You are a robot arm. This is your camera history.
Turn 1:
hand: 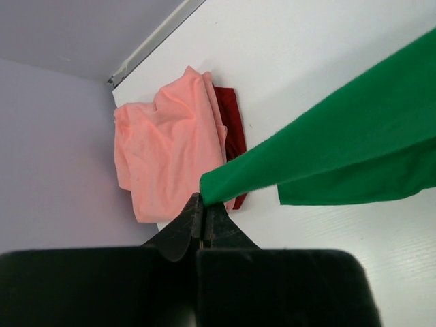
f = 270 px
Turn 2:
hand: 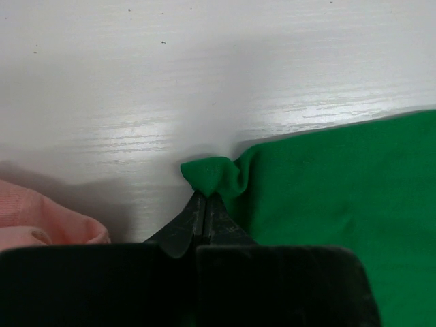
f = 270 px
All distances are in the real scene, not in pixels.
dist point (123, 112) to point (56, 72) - 38 millimetres
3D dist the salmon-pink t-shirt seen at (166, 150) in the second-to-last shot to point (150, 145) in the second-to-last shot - 35 millimetres
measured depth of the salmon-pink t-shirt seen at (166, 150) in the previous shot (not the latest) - 476 millimetres
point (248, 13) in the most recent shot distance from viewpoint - 137 millimetres
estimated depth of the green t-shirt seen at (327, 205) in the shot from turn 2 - 156 millimetres
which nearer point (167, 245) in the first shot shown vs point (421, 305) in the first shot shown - point (167, 245) in the first shot shown
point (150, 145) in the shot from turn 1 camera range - 486 millimetres
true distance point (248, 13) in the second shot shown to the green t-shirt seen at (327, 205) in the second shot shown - 114 millimetres
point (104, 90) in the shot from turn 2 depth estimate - 138 millimetres
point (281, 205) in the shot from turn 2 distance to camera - 153 millimetres
